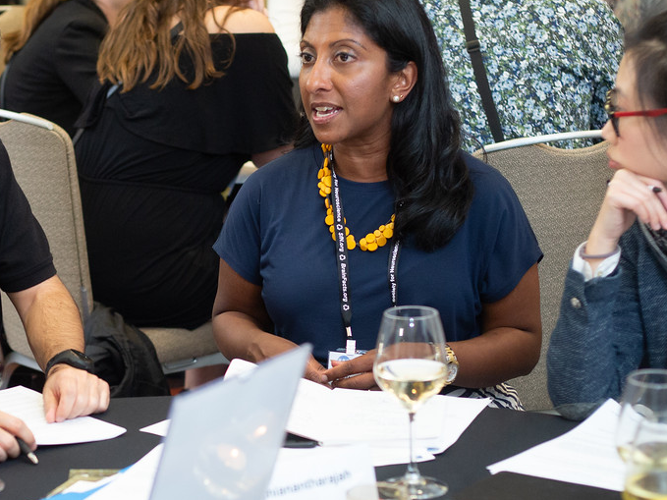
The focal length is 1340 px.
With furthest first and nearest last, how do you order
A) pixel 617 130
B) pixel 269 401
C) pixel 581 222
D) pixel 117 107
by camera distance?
pixel 117 107 → pixel 581 222 → pixel 617 130 → pixel 269 401

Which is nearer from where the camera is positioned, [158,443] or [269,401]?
[269,401]

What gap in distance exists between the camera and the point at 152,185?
11.8 feet

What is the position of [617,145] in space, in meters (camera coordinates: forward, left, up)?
(2.21, -0.45, 0.16)

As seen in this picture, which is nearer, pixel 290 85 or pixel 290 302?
pixel 290 302

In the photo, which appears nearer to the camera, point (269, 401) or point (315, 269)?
point (269, 401)

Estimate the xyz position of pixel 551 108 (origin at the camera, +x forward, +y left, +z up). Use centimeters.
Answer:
(362, -56, 37)

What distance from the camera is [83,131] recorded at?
12.0 feet

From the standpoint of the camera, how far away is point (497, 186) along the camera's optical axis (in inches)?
99.7

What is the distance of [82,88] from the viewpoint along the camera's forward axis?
395 cm

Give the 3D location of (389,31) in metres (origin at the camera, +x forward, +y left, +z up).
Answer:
(2.52, -0.10, 0.40)

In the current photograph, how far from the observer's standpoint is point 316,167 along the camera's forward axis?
2.60 meters

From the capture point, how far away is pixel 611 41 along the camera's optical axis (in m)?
3.74

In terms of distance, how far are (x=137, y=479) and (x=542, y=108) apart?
2.28 m

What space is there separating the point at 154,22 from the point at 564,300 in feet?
5.99

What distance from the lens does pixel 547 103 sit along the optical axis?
361cm

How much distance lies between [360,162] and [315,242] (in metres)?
0.18

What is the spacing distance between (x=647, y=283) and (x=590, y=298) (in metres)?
0.10

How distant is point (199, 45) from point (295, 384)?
240 cm

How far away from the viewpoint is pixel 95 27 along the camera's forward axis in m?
4.00

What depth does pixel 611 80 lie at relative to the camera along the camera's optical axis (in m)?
3.71

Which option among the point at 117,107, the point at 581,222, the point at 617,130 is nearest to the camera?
the point at 617,130

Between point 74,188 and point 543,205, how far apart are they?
1108 millimetres
